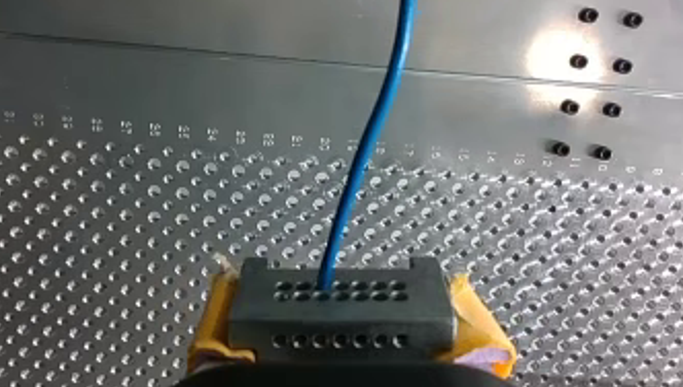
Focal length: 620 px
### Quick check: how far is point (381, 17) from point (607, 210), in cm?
21.8

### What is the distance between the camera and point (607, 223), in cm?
46.2

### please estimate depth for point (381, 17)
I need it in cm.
41.7

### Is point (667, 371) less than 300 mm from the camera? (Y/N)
N

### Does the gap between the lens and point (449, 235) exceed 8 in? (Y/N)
Y

